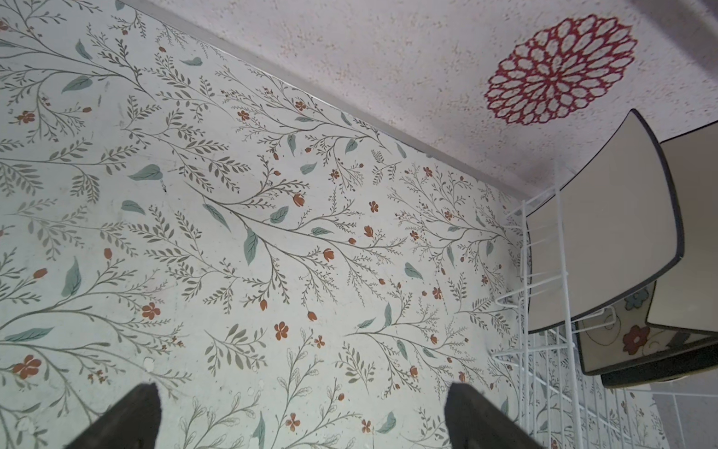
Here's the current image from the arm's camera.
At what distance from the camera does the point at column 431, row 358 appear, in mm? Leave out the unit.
413
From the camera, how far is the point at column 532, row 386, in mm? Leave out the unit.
490
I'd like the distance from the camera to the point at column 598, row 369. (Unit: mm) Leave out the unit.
496
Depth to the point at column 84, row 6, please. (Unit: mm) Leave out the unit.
315
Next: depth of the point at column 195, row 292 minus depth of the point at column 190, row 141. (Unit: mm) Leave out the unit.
-51
